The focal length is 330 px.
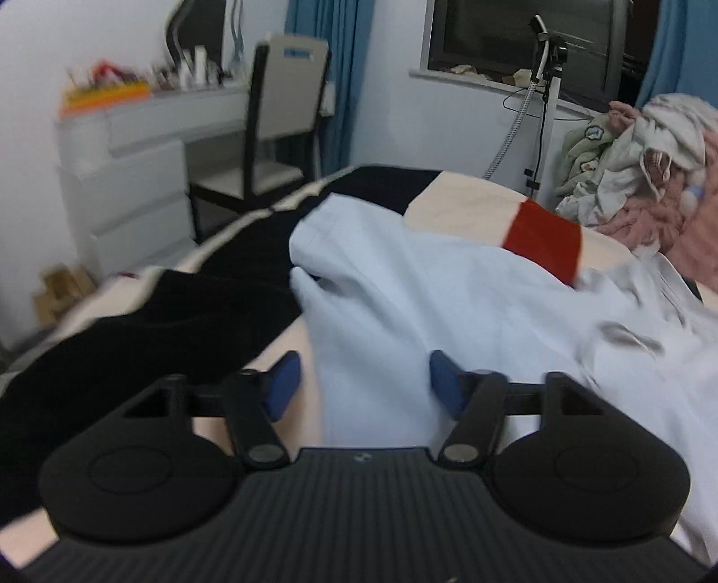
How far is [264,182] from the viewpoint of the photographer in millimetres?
1132

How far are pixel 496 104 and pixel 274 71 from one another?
0.943 metres

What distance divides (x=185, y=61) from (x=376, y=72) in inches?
35.66

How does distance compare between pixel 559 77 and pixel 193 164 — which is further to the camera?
pixel 193 164

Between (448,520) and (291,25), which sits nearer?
(448,520)

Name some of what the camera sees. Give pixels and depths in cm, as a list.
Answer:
- pale blue shirt [449, 287]: 19.6 cm
- bed [449, 211]: 35.7 cm

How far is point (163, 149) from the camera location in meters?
0.763

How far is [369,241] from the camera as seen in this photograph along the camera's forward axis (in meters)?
0.232

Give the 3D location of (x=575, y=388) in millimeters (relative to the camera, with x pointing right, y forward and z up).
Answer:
(57, 74, -30)

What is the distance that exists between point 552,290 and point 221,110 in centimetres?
105.4

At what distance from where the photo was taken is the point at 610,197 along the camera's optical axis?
2.588 ft

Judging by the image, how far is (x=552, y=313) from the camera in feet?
0.672

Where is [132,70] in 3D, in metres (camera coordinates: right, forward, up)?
(-0.850, 0.813, 0.761)

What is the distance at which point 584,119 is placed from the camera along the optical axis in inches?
40.67

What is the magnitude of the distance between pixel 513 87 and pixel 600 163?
55.9 centimetres

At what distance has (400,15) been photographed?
3.988ft

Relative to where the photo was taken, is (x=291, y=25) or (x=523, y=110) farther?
(x=291, y=25)

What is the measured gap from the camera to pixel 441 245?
0.252 m
